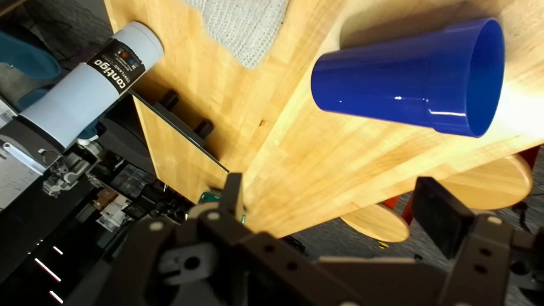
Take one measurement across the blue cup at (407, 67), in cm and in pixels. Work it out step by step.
Physical size ≈ 15.8 cm
Edge pixels: (322, 56), (502, 80)
Size in pixels = √((502 - 322)² + (80 - 56)²) = 182 px
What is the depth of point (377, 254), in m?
3.447
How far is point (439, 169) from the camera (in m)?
0.405
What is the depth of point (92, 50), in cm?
336.3
